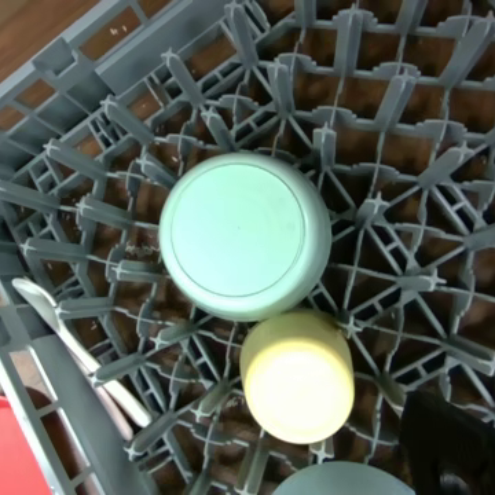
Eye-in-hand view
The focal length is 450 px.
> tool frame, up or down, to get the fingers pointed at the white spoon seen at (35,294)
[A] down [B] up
A
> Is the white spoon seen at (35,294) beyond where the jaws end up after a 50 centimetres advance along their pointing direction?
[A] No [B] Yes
A
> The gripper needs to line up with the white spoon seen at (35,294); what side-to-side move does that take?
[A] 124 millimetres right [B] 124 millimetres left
B
